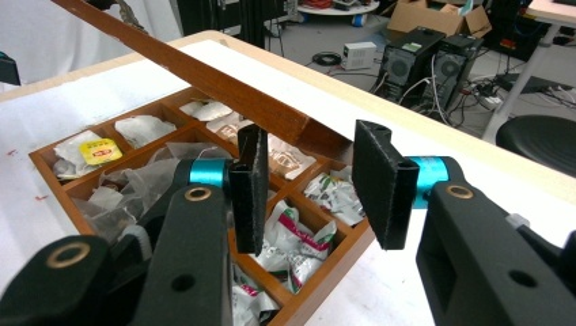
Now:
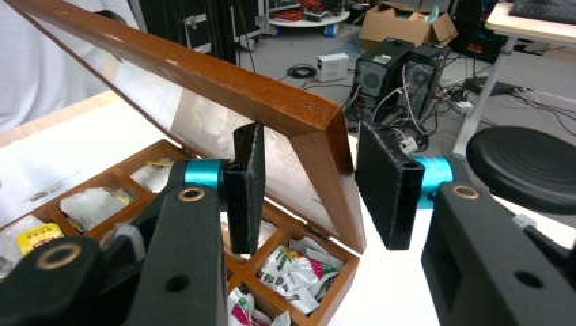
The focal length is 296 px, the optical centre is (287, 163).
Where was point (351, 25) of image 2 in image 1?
[379, 15]
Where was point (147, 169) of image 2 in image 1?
[192, 105]
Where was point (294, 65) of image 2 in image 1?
[319, 53]
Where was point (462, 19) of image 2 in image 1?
[497, 13]
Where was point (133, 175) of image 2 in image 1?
[182, 108]
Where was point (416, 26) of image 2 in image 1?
[448, 17]
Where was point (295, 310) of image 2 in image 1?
[340, 221]
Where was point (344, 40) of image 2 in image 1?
[371, 30]
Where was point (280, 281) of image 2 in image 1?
[325, 197]
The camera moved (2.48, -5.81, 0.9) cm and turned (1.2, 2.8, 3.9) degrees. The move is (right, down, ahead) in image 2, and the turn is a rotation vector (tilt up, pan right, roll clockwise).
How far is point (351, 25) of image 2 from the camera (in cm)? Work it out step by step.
Match in image 1: (379, 15)
Lens distortion: small
Without the rotation = (379, 15) rotated by (-1.2, -2.8, -3.9) degrees = (353, 19)
Disparity in y = 19 - 25 = -6 px, too small to triangulate
Estimated depth ≈ 303.0 cm
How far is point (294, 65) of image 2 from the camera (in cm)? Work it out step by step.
Match in image 1: (319, 53)
Lens distortion: small
Without the rotation = (319, 53) rotated by (-1.2, -2.8, -3.9) degrees = (297, 59)
Disparity in y = 59 - 65 = -6 px, too small to triangulate
Estimated depth ≈ 225.8 cm
